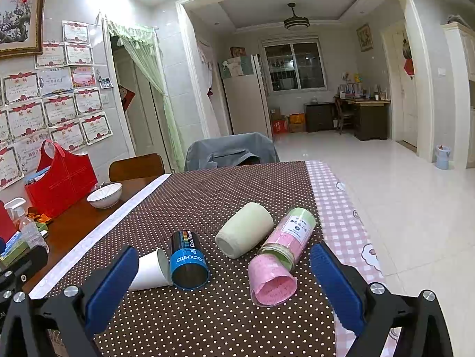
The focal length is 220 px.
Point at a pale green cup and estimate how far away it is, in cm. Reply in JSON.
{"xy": [244, 229], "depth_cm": 39.3}
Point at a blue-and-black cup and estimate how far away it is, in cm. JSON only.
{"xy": [187, 260], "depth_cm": 33.1}
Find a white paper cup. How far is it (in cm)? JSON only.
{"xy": [149, 273], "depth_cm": 33.3}
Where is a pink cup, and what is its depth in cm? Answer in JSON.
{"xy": [270, 280], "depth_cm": 27.3}
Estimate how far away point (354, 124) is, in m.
3.524
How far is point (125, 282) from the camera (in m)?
0.091
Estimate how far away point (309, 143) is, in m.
3.622
